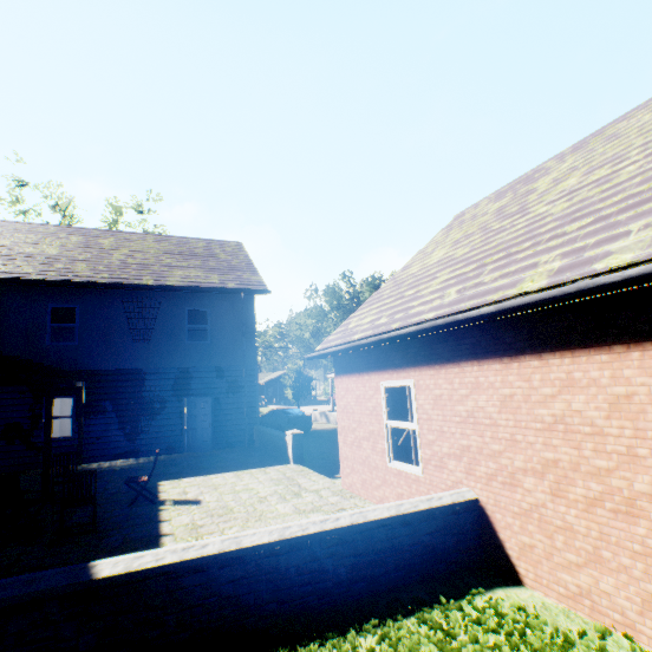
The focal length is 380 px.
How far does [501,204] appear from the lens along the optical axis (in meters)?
9.30

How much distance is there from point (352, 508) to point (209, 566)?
4133 mm

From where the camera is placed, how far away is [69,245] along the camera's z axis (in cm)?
1716

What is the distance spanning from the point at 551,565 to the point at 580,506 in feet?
2.81

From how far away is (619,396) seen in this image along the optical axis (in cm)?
375

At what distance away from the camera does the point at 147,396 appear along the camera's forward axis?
48.9 feet

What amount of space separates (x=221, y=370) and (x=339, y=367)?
28.7 feet

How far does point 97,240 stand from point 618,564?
2148cm

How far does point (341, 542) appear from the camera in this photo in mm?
4378

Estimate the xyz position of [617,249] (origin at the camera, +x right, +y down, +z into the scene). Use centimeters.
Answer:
(279, -73, 379)

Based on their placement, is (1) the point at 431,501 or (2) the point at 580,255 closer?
(2) the point at 580,255

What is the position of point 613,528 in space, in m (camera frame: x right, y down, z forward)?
(2.77, 1.97, 3.78)

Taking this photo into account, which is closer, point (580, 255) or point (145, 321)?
point (580, 255)

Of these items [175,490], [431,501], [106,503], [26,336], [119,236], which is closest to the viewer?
[431,501]

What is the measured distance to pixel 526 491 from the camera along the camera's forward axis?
4621 mm

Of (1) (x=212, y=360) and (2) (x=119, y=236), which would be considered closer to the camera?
(1) (x=212, y=360)

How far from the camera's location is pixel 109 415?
14.2 m

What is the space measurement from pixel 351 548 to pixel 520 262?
424cm

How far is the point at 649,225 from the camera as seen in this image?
378 cm

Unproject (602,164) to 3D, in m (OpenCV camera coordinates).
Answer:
(4.53, -2.64, 6.46)

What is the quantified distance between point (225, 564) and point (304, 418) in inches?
764

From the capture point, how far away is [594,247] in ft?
13.6

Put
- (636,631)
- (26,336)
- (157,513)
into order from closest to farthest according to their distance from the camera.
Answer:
1. (636,631)
2. (157,513)
3. (26,336)
